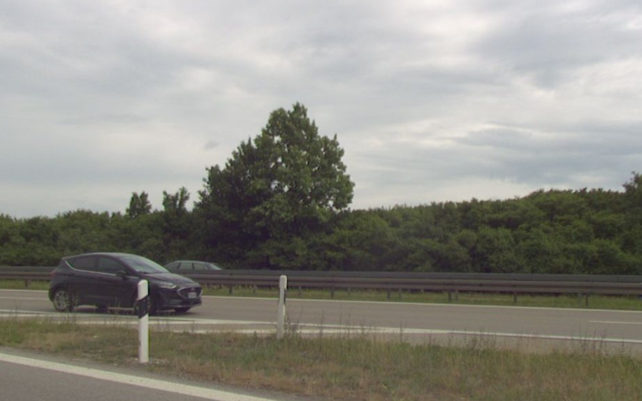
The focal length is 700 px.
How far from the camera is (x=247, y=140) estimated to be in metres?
50.1

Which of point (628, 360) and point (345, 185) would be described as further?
point (345, 185)

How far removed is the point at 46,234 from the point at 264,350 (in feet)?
165

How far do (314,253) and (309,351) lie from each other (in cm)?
3478

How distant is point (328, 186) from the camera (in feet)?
156

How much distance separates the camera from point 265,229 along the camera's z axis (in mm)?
49268

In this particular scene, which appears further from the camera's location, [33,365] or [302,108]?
[302,108]

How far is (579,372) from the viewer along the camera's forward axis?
842 centimetres

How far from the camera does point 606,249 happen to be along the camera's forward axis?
122ft

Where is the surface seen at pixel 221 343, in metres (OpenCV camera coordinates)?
(-1.53, 2.14, 10.55)

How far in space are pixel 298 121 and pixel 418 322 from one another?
3457 centimetres

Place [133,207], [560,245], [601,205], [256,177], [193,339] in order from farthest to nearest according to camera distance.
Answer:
1. [133,207]
2. [256,177]
3. [601,205]
4. [560,245]
5. [193,339]

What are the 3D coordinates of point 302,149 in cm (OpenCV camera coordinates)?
(-133, -342, 4839)

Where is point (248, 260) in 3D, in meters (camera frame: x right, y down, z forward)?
(-4.95, 3.92, 46.87)

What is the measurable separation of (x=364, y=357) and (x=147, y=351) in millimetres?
2915

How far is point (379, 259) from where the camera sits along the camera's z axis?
43.5m

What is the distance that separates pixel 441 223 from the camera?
43958 millimetres

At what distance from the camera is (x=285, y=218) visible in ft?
149

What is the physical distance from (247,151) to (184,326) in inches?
1360

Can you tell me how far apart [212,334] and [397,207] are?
34.6 meters

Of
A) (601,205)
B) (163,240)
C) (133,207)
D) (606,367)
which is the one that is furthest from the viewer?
(133,207)

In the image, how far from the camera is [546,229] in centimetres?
4039
